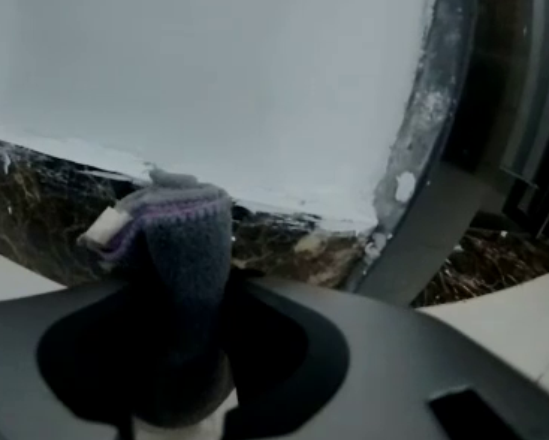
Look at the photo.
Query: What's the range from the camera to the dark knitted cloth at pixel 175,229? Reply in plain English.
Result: I'd say 2.9 in.
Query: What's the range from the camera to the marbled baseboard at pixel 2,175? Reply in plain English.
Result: I'd say 2.9 in.
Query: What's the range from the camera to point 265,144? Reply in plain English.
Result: I'd say 4.9 in.
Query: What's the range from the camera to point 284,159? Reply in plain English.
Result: I'd say 5.2 in.
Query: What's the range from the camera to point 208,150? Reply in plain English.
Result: I'd say 4.6 in.
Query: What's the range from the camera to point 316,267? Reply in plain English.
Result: I'd say 6.0 in.
